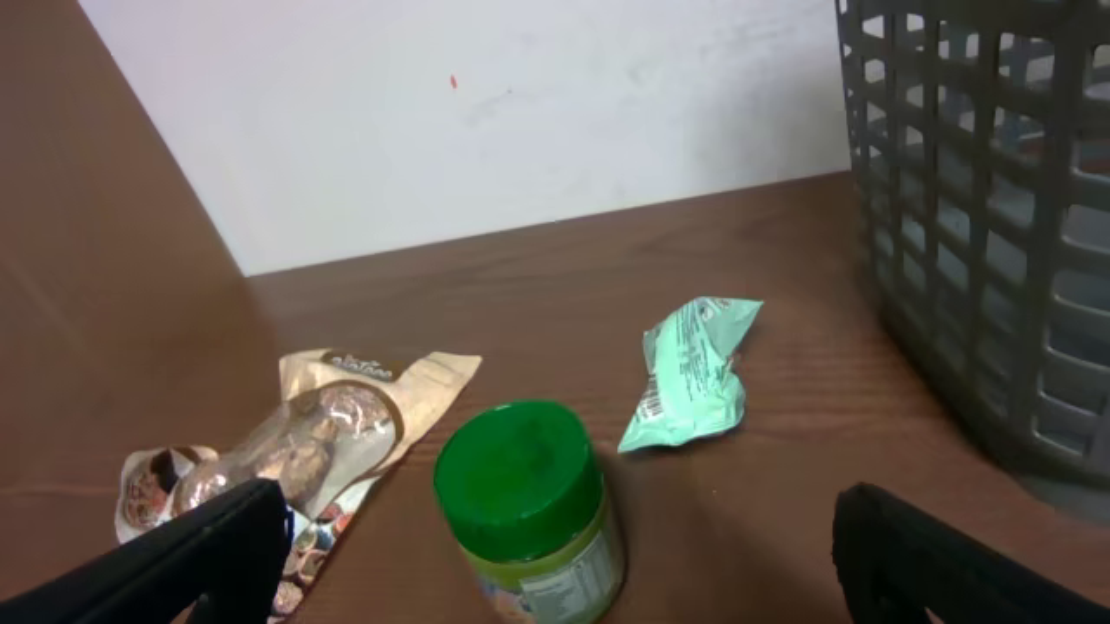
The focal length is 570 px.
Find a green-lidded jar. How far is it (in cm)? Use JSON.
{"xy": [522, 494], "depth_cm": 21.2}
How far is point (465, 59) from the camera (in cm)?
55.5
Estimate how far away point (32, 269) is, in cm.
49.9
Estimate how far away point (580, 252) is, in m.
0.561
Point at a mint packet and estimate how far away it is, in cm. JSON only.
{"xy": [691, 404], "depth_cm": 29.3}
